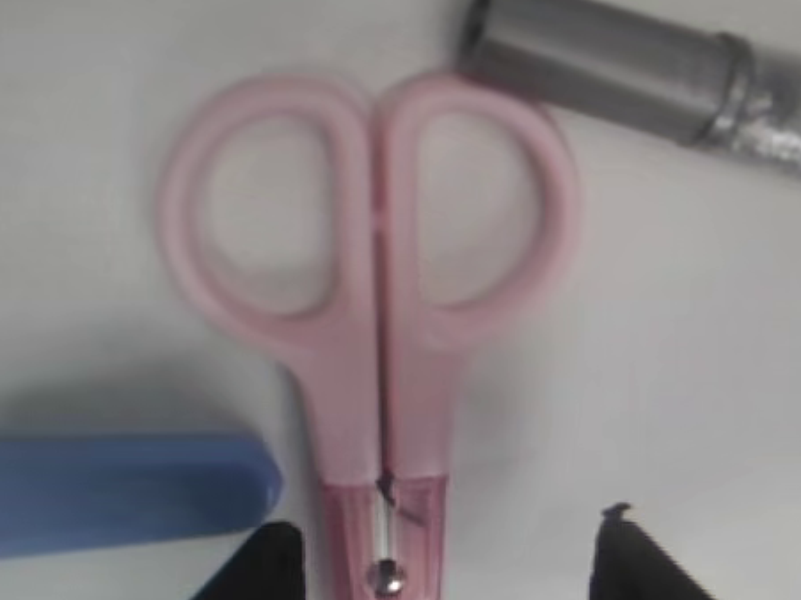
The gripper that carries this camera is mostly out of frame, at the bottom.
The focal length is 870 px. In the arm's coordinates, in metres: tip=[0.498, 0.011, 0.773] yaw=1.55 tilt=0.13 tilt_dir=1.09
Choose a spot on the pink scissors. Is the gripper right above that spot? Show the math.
Pink scissors: pixel (388, 368)
Where the gripper would land: (436, 528)
Offset right in the picture ≈ -0.008 m
Offset up in the picture ≈ 0.027 m
Picture right, in the arm's axes = (cos(yaw), sin(yaw)) = (cos(1.55), sin(1.55)) = (0.021, 1.000)
Picture up, in the arm's axes = (-sin(yaw), cos(yaw)) = (-1.000, 0.021)
Move = offset right × picture right + offset up × picture up = -0.008 × (0.021, 1.000) + 0.027 × (-1.000, 0.021) = (-0.027, -0.007) m
New position = tip + move = (0.498, 0.011) + (-0.027, -0.007) = (0.471, 0.004) m
Distance to move = √((-0.027)² + (-0.007)²) = 0.028 m
Lined up (within 0.02 m)? 0.028 ≥ 0.02, so no
